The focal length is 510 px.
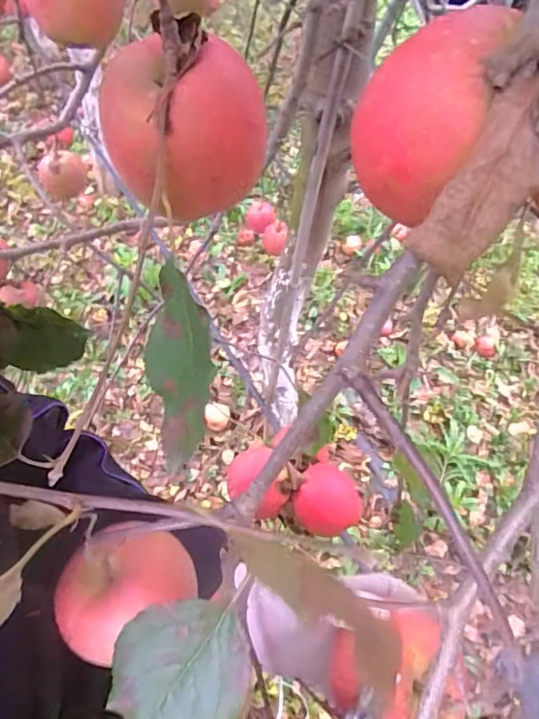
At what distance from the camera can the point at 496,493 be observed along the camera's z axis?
138.9 cm

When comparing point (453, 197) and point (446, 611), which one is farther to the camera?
point (446, 611)

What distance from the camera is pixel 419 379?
1595 mm

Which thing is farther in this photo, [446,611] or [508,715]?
[508,715]

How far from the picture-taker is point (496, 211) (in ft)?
0.522

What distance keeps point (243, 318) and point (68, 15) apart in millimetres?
1380

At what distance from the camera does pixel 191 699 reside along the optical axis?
162mm

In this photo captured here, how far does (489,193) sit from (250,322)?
5.243 feet

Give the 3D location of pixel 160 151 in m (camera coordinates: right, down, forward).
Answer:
(-0.050, -0.093, 0.232)

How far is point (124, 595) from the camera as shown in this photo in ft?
0.842

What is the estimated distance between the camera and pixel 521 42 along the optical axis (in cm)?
16.1

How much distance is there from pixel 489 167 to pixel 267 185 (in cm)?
205.4

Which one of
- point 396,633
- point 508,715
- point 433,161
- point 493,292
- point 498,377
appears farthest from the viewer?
point 498,377

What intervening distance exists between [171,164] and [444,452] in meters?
1.380

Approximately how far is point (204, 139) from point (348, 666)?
0.307 meters

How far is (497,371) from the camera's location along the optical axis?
1.671 meters

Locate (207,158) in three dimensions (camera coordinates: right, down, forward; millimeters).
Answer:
(-29, -92, 238)

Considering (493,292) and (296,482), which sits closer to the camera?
(493,292)

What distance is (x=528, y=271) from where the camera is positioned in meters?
1.912

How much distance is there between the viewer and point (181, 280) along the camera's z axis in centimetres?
20.5

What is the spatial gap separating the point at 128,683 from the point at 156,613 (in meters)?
0.027

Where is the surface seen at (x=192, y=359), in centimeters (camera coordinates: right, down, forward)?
(-3.3, 0.1, 21.2)

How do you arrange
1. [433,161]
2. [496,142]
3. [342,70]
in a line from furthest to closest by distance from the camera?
[342,70] > [433,161] > [496,142]
